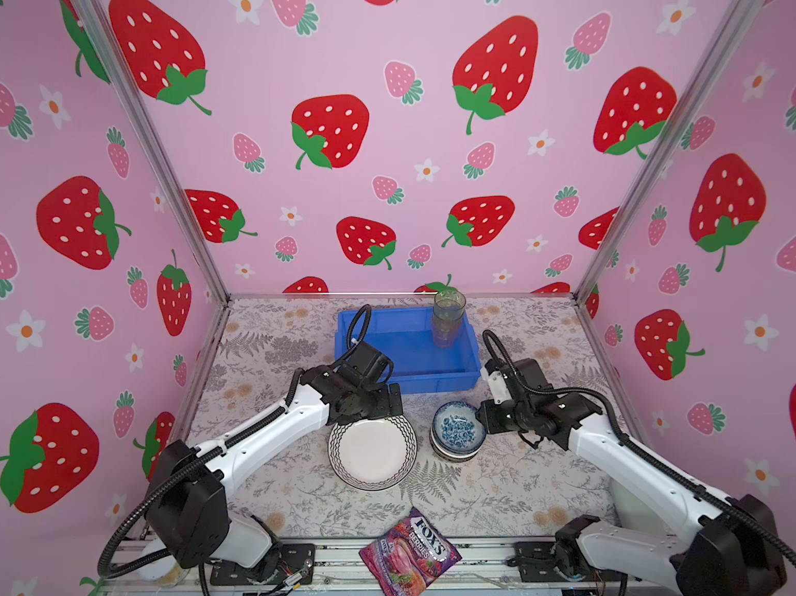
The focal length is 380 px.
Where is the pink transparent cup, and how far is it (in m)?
(445, 335), 1.055 m
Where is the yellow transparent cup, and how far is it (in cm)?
(444, 335), 105.5 cm
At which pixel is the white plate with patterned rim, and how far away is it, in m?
(367, 453), 0.880 m
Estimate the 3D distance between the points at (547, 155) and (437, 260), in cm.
40.2
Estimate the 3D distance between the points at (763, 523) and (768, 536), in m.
0.039
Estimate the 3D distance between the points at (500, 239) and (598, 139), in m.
0.331
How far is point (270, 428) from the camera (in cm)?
49.4
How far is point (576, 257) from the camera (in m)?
1.165
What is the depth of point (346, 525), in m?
0.808
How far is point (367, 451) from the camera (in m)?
0.878
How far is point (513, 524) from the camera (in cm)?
80.8
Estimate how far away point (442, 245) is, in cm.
113.7
